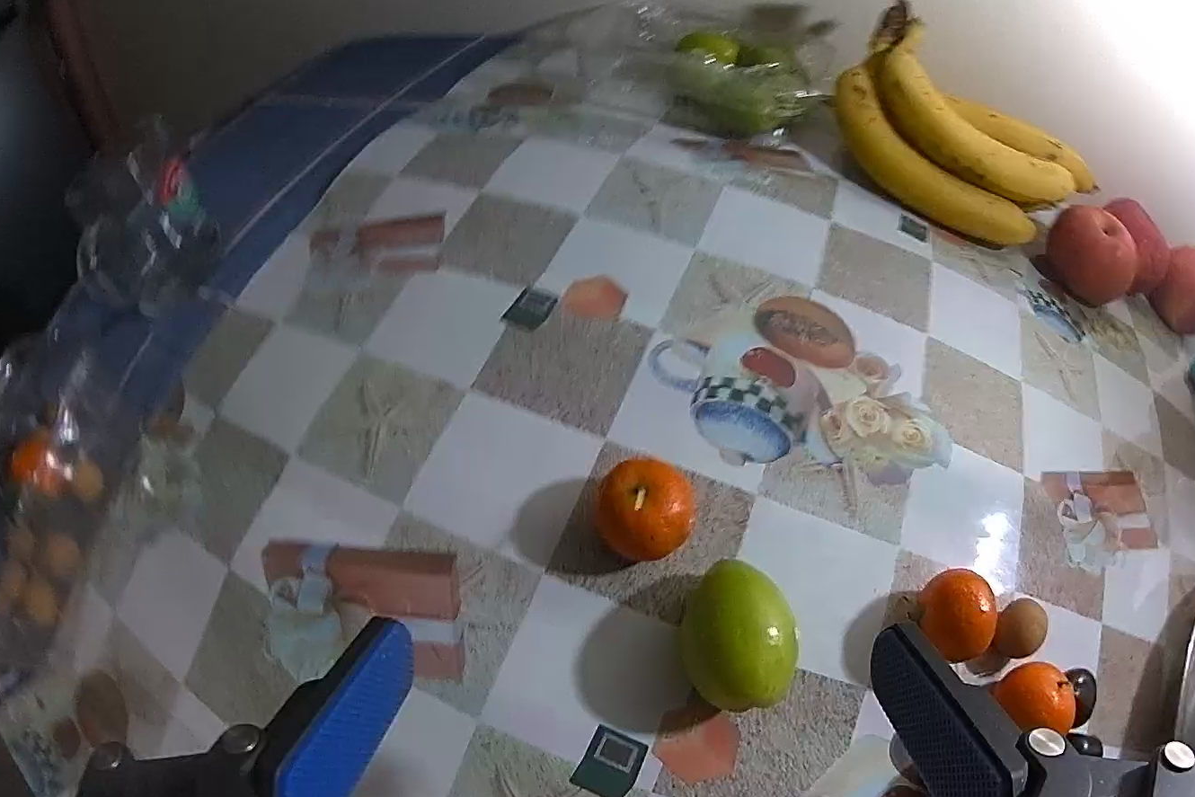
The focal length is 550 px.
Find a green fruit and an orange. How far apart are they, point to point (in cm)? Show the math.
Green fruit: at (740, 628), depth ≈ 16.5 cm
Orange: at (960, 604), depth ≈ 17.1 cm
Gap in the image plane ≈ 8.5 cm
Depth gap = 17.1 - 16.5 = 0.6 cm
Distance = √(gap in the image plane² + depth gap²) = √(8.5² + 0.6²) = 8.5 cm
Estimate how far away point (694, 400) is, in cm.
24.0
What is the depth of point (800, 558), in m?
0.212
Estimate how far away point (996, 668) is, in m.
0.191
